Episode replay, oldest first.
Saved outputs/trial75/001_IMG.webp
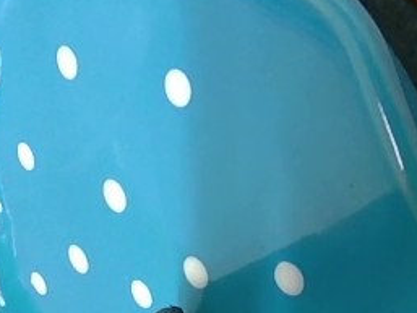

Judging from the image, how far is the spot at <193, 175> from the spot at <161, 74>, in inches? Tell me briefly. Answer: I'd say 0.9 inches.
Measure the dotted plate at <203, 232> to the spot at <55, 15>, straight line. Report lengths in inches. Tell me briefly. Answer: 2.4 inches or so.
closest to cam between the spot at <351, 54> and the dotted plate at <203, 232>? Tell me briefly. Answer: I'd say the spot at <351, 54>.
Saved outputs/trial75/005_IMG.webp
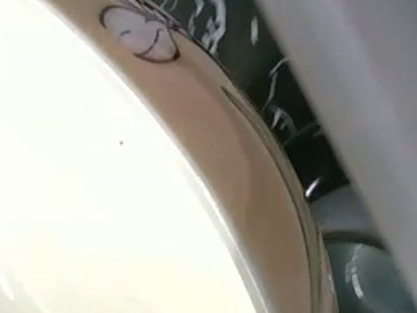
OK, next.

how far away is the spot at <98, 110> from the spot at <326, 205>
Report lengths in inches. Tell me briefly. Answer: They're about 4.1 inches apart.
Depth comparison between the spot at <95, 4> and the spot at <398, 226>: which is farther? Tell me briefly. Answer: Farther: the spot at <398, 226>
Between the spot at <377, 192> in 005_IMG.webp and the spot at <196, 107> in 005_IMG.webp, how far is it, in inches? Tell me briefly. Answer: Estimated: 3.2 inches.
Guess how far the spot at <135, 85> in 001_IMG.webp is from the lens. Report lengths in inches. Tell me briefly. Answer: Estimated at 5.9 inches.
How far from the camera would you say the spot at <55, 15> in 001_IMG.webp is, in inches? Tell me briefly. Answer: 6.4 inches, roughly.
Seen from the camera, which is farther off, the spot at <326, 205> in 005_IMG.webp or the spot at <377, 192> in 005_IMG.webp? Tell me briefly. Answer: The spot at <326, 205> in 005_IMG.webp is farther.
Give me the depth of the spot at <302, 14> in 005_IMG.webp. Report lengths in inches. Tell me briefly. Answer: 6.7 inches or so.
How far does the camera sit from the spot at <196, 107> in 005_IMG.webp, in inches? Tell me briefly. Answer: Roughly 4.0 inches from the viewpoint.
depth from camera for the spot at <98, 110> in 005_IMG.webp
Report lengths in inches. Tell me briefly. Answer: Its depth is about 6.4 inches.
